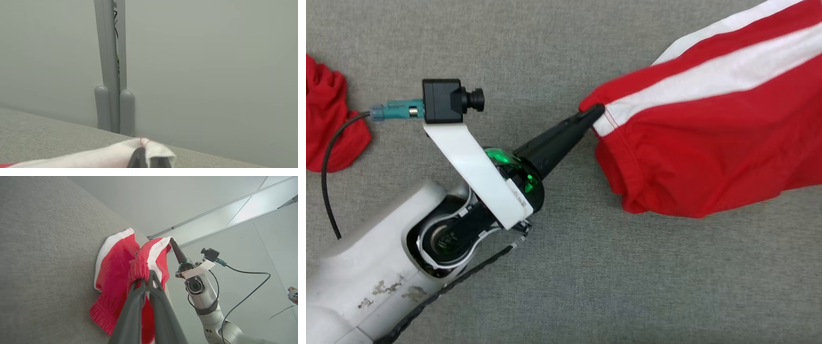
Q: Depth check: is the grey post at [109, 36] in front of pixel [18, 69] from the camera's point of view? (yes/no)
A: Yes
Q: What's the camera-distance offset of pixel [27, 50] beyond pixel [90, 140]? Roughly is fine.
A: 34cm
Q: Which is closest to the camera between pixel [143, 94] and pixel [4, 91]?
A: Pixel [143, 94]
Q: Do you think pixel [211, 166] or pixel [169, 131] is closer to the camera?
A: Pixel [211, 166]
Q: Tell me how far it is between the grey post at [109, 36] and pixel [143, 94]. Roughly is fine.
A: 16cm
